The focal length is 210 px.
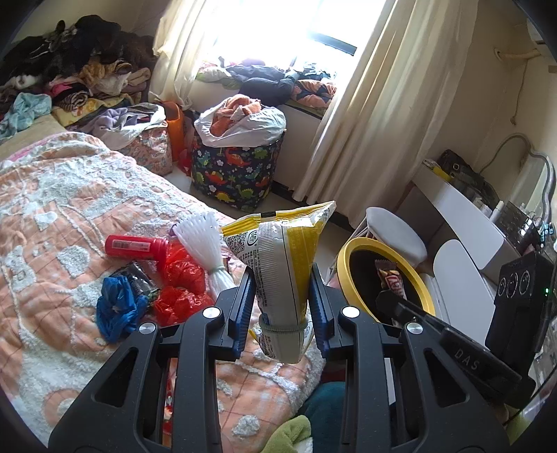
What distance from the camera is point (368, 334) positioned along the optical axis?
0.212 feet

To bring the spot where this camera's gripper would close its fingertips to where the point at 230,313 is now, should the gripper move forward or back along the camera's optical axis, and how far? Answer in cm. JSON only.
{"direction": "back", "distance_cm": 5.0}

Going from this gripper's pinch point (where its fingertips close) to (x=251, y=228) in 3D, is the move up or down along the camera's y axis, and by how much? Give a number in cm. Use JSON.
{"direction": "up", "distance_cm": 3.1}

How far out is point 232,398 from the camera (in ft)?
0.53

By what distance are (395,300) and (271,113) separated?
1.14 metres

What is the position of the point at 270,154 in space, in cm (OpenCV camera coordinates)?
(-4.1, -37.3, 114.1)

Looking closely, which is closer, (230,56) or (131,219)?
(131,219)

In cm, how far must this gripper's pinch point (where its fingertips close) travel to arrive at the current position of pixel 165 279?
16.5

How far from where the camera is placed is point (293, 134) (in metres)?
1.34

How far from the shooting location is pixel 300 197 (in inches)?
54.53

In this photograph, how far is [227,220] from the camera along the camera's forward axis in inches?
15.70

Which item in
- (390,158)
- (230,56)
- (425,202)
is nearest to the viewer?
(390,158)

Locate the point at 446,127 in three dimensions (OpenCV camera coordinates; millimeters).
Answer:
(1115, -627, 984)

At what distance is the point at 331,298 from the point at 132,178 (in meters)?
0.44

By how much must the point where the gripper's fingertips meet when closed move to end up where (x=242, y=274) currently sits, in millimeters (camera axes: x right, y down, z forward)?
(-52, 41, 173)

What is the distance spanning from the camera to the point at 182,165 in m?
1.44

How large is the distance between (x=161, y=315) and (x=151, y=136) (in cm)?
124.4

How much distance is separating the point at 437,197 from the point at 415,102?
57.1 centimetres

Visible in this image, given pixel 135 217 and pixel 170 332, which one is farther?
pixel 135 217

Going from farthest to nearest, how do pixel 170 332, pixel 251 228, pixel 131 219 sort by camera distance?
pixel 131 219 → pixel 251 228 → pixel 170 332

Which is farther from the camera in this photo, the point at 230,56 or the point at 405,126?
the point at 230,56

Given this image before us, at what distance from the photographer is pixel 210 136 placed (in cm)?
97.4

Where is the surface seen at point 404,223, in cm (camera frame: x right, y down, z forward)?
(63.1, 0.8, 94.2)

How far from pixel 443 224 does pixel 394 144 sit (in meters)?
0.73

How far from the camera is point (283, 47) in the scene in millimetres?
1580

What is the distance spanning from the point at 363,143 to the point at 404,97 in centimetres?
42.1

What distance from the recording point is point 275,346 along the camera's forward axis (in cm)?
10.6
